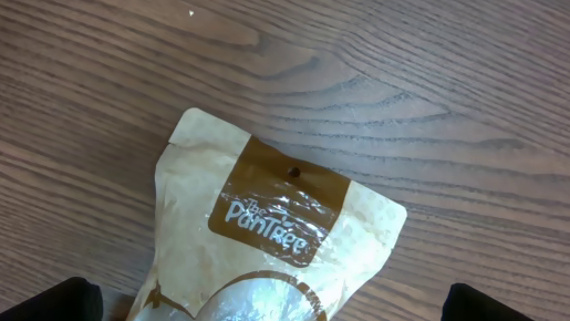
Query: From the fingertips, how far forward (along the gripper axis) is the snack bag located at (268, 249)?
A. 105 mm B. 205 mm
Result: A
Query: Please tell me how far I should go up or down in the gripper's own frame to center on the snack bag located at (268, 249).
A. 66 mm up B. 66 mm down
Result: B
